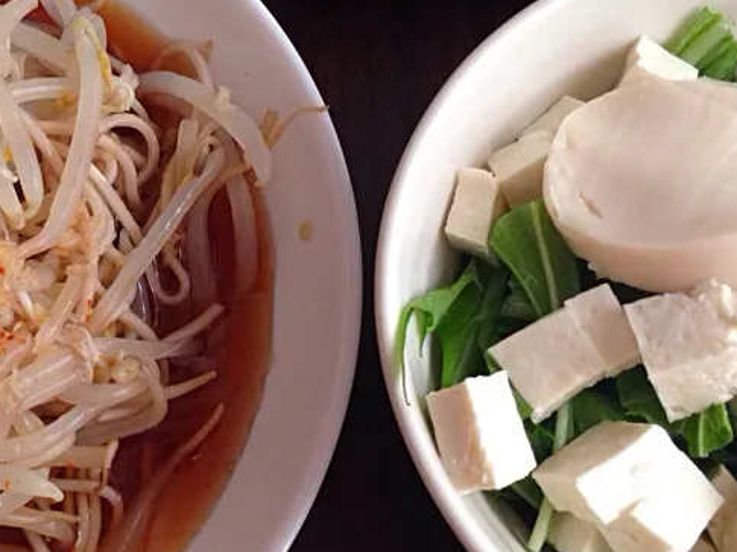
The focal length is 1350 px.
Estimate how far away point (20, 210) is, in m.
0.30
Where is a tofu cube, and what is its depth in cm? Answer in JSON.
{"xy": [632, 491], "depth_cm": 27.1}
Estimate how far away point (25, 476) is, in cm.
29.9
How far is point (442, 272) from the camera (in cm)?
31.0
